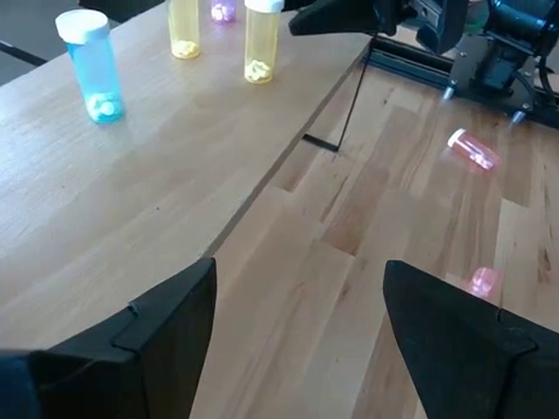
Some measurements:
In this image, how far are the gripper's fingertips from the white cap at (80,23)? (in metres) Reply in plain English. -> From the end effector fingertips to the white cap at (80,23) it is 0.190 metres.
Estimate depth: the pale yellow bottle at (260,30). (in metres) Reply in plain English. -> The z-distance from the camera to the pale yellow bottle at (260,30) is 0.259 metres.
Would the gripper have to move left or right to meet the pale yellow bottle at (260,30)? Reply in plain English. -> To center on the pale yellow bottle at (260,30), the arm must translate left.
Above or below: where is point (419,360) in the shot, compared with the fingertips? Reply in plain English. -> In the shot, point (419,360) is below the fingertips.
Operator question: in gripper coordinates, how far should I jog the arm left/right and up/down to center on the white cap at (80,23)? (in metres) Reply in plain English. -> Aligning the claw with the white cap at (80,23) in the gripper frame takes 0.114 metres left and 0.082 metres up.
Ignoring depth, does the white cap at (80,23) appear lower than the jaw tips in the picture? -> No.
